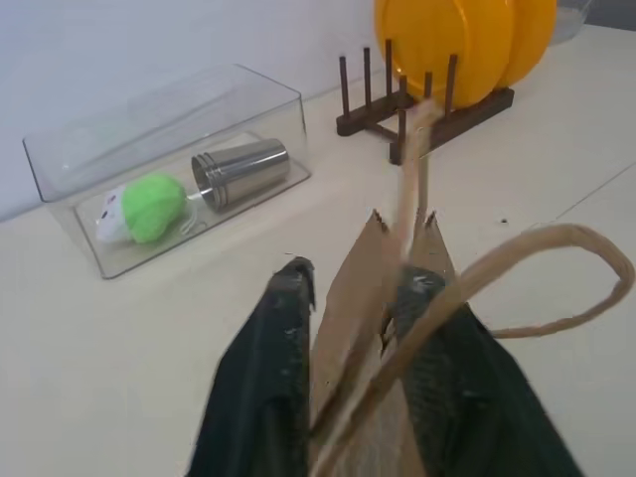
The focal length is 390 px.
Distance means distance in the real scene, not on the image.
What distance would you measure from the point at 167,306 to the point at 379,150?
0.924 feet

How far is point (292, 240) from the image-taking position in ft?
1.198

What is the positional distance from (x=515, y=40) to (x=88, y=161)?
0.492 metres

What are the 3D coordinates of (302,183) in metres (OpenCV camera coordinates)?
(-0.016, -0.064, 0.428)

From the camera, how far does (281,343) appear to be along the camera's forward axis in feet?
0.221

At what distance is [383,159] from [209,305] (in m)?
0.245

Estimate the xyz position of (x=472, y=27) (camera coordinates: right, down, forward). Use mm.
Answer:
(146, -203, 365)

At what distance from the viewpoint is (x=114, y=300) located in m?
0.340

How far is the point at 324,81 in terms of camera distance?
1.876ft

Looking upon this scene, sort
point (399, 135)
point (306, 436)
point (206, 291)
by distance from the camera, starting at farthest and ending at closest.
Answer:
point (399, 135) > point (206, 291) > point (306, 436)

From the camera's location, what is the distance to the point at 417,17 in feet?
1.345

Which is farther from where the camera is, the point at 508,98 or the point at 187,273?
the point at 508,98

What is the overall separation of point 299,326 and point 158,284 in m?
0.309

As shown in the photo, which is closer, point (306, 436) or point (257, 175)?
point (306, 436)

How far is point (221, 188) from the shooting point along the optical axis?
38.6 cm

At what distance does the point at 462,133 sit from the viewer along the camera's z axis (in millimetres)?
453

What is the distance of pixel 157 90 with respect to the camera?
0.474 metres

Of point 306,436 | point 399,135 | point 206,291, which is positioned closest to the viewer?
point 306,436

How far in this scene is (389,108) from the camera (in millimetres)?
495

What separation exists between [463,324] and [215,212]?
13.86 inches

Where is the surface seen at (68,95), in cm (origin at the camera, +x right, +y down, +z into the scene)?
(-27.7, -16.3, 43.0)

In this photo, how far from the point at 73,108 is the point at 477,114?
1.520 feet
